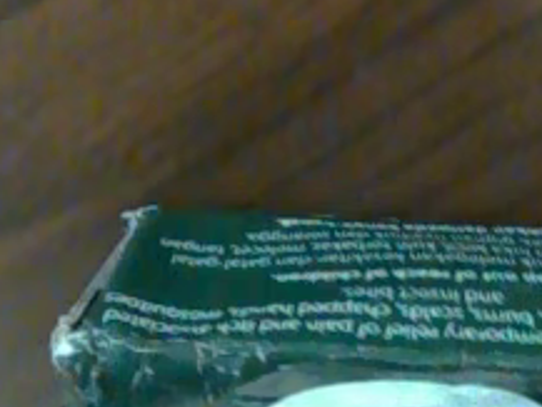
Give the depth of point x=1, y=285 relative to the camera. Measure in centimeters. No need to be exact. 10 cm
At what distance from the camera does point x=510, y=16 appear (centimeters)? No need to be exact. 8 cm
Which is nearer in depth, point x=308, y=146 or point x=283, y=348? Point x=283, y=348
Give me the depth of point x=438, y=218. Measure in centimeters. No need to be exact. 9 cm
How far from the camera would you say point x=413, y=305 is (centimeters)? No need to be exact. 7 cm
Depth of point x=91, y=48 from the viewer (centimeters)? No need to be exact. 9 cm
